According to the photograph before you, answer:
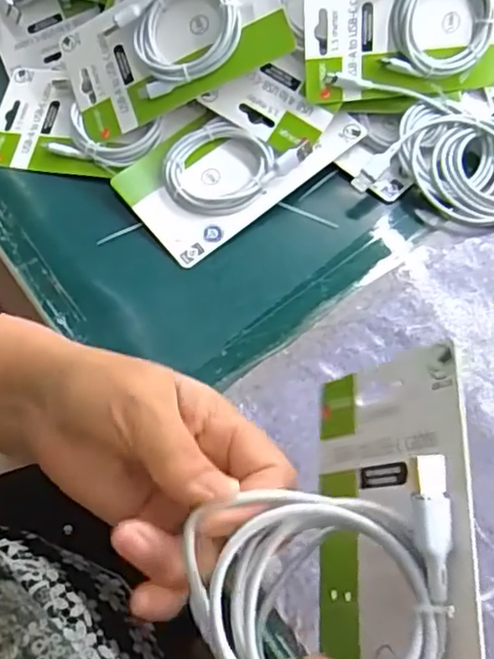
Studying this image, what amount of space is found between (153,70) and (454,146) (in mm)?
235

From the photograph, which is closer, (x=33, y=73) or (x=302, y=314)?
(x=302, y=314)

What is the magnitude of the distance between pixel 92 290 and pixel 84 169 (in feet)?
0.37

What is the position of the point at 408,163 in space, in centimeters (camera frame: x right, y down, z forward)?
(12.0, -12.3, 46.4)

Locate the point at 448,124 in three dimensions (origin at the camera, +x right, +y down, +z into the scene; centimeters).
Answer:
(15.3, -15.6, 47.5)

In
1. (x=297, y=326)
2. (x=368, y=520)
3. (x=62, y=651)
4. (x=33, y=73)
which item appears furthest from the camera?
(x=33, y=73)

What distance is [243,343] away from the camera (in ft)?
1.38

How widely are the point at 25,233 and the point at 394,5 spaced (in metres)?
0.32

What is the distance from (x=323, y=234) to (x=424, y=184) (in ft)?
0.28

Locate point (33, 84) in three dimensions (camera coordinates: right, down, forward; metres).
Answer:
(-0.185, -0.212, 0.525)

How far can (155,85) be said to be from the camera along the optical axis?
46.7 cm

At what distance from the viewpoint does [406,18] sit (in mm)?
448

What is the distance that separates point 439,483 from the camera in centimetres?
23.2

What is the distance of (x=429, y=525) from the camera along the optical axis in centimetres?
22.7

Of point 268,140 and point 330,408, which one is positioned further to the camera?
point 268,140

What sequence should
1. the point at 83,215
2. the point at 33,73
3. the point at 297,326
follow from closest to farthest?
the point at 297,326, the point at 83,215, the point at 33,73

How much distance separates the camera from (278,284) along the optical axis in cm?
44.1

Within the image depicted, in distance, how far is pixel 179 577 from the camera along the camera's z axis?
0.788ft

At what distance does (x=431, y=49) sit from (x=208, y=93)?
0.568ft

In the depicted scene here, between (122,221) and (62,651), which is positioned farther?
(122,221)

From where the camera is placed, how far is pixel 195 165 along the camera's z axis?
0.48 metres

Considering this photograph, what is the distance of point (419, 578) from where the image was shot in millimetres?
231

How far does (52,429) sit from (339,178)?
0.31 metres
